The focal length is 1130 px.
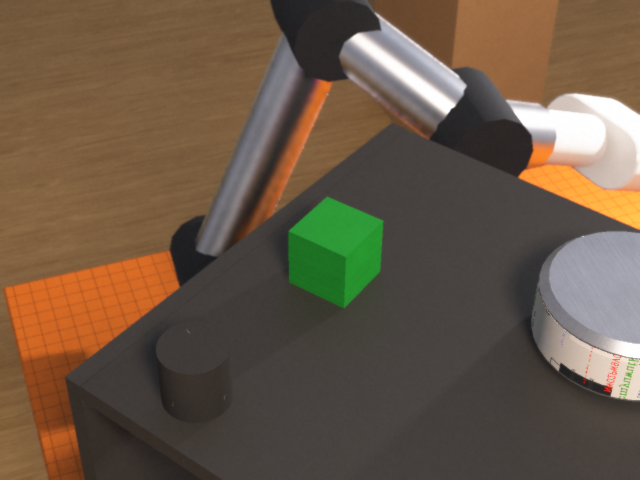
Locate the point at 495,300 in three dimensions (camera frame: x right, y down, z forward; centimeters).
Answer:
(8.6, 3.0, 55.5)

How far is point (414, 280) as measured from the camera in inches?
22.26

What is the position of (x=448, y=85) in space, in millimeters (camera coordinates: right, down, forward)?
(95, -115, 839)

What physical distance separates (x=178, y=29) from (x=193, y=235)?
2.376 meters

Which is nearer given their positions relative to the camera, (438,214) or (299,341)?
(299,341)

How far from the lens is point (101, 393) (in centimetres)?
50.5

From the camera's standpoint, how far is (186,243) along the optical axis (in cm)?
98.3

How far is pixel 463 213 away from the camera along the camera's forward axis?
1.992 ft

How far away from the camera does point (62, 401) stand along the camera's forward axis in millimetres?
1032

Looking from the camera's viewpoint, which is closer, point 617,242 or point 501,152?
point 617,242

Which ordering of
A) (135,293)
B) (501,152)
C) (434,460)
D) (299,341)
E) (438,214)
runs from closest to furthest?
(434,460)
(299,341)
(438,214)
(501,152)
(135,293)

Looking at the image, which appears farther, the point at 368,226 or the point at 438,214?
the point at 438,214

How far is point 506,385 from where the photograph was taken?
0.512 m

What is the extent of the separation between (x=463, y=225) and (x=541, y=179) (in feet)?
2.380

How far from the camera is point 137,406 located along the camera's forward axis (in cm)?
49.9

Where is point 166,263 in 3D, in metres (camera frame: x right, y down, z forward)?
(-0.160, 0.025, 1.179)

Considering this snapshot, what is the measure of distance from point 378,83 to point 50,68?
2.406 metres

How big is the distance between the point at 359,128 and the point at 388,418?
2.422 meters

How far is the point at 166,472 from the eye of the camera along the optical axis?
0.603 m

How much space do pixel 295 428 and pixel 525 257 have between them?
0.537 feet

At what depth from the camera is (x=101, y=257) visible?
2493 mm

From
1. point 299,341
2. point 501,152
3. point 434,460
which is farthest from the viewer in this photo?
point 501,152

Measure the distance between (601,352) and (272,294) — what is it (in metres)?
0.162
